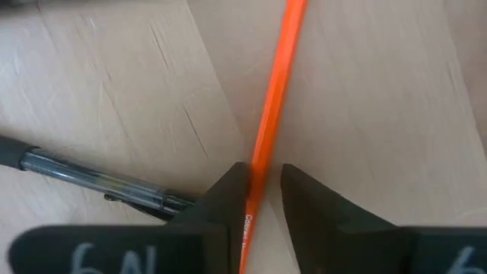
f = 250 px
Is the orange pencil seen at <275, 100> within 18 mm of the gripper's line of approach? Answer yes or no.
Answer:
no
